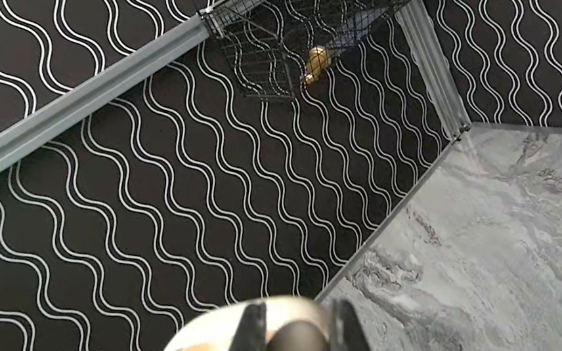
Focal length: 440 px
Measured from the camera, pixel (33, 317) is 20.8in away.
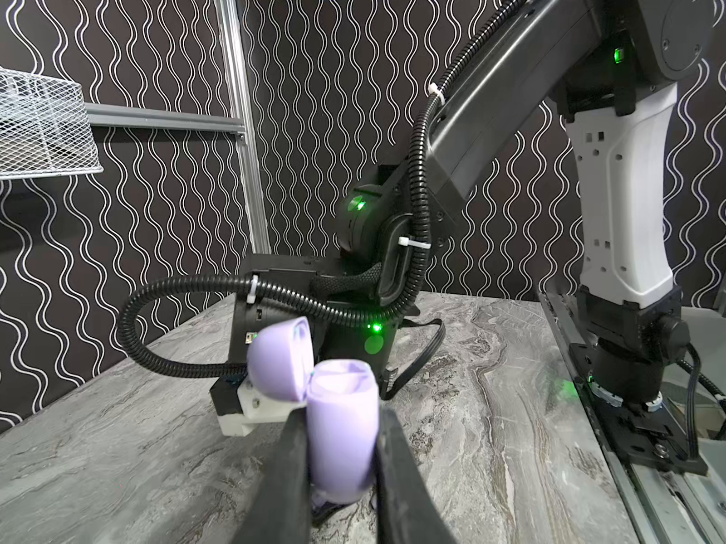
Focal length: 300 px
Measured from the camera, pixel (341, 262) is 9.2in away.
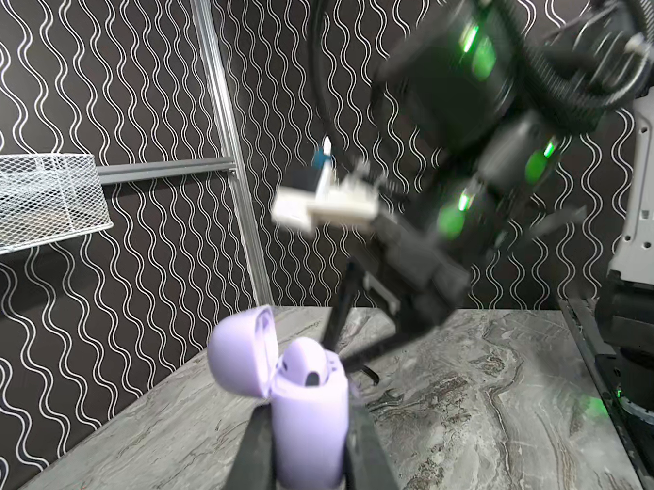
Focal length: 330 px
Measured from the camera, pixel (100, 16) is 24.9in away.
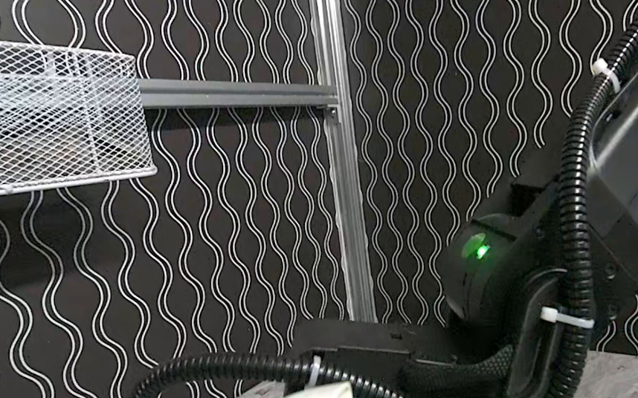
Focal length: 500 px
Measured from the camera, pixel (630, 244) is 7.5in away.
